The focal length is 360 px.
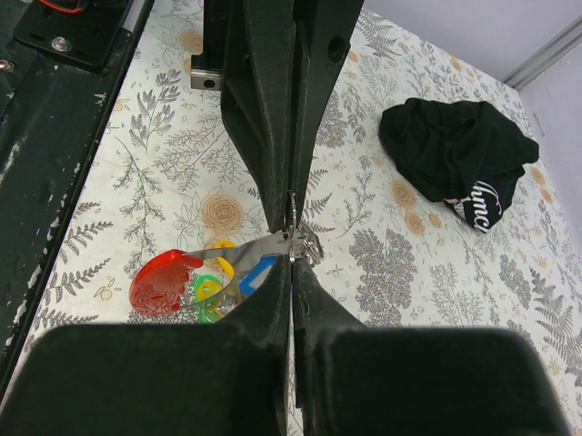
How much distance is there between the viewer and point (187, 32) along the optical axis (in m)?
0.400

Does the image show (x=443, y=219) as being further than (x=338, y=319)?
Yes

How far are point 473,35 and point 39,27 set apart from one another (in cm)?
73.2

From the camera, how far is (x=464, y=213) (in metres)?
0.460

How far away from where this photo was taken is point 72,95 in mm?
307

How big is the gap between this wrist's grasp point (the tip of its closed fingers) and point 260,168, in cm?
5.3

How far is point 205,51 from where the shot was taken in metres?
0.182

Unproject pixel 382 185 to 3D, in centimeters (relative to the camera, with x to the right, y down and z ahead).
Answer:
(10.8, -4.5, 43.6)

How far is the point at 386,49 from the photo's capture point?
0.582 metres

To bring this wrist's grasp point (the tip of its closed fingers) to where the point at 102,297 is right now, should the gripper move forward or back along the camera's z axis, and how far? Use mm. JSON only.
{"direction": "forward", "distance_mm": 105}

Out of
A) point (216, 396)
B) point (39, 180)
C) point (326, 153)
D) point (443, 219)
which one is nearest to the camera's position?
point (216, 396)

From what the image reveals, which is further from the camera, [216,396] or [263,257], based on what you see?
[263,257]

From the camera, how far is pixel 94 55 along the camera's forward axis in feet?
1.060

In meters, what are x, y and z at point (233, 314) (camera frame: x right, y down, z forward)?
(-0.015, 0.022, 0.086)

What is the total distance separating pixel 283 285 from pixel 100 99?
298 millimetres

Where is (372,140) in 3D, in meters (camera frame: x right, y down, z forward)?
(0.102, -0.107, 0.465)

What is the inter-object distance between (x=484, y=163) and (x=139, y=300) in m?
0.431

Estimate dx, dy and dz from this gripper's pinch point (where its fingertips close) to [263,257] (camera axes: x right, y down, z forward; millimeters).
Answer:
(-13, -3, 10)

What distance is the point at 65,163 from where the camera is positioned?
0.281 metres

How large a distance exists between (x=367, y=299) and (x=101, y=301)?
236 millimetres

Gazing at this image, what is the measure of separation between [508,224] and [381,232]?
0.251 m

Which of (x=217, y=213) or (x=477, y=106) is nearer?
(x=217, y=213)

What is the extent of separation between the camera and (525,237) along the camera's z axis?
0.529m

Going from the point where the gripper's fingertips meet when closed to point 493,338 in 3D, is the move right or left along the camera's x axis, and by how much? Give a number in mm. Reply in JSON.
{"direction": "right", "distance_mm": 20}

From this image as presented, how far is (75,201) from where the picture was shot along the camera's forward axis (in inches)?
10.75

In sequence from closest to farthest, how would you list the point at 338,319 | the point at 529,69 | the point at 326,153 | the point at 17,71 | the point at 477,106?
1. the point at 338,319
2. the point at 17,71
3. the point at 326,153
4. the point at 477,106
5. the point at 529,69

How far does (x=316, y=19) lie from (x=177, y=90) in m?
0.263
